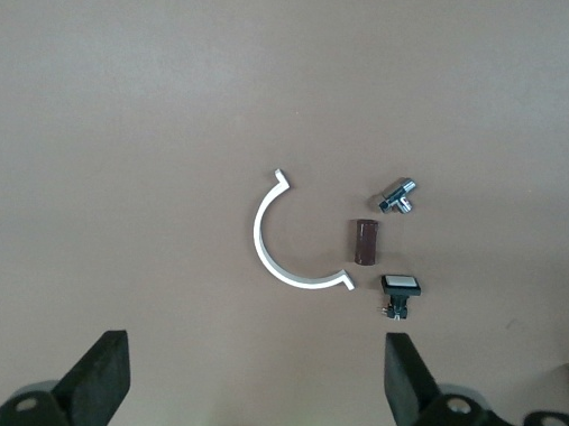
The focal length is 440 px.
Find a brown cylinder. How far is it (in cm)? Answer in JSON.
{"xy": [366, 228], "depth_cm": 60.0}
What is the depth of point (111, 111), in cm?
61.4
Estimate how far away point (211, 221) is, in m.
0.634
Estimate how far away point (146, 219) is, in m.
0.638
